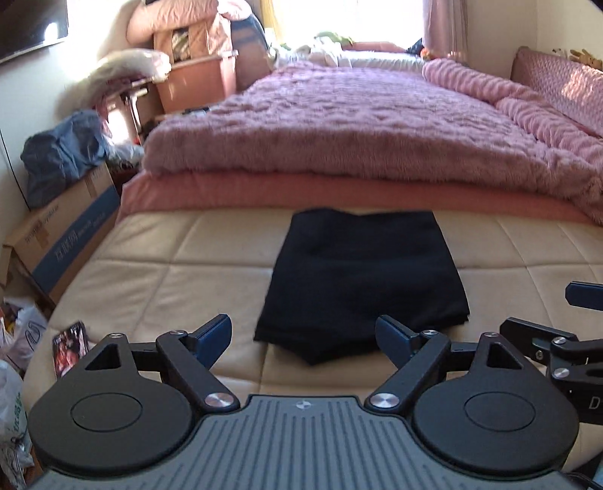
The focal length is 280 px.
Q: Judge whether the surface at <201, 311> lies more than 0.85 m away from the camera.
A: No.
Q: I'd like to know the distance between the pink mattress at <339, 194> and the surface at <277, 415>. Use m. Don't guess: give unknown if it isn't shown.
A: 0.522
Q: Point to the cream quilted cushion, then give the depth in m. Don't guess: give unknown if it isn't shown.
A: <169, 271>, 0.431 m
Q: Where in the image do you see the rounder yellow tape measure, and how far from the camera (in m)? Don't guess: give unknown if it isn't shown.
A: unknown
